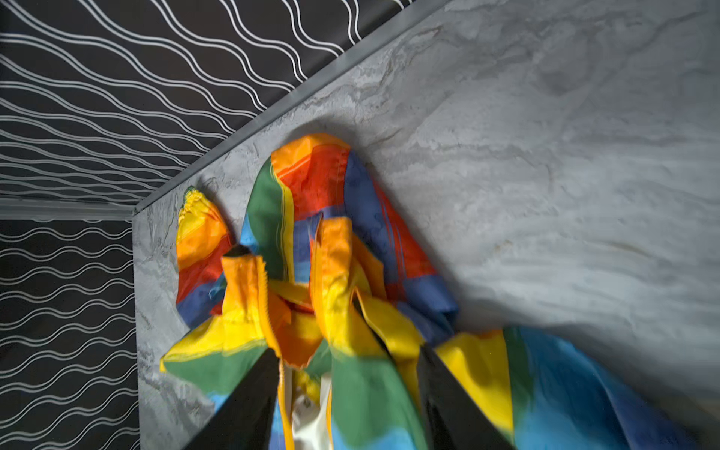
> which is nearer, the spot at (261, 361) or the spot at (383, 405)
The spot at (261, 361).
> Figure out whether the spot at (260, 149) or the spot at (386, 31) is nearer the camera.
The spot at (386, 31).
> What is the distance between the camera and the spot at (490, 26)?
0.186m.
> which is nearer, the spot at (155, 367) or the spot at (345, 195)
The spot at (345, 195).
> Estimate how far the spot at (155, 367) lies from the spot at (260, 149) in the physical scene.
0.508m.
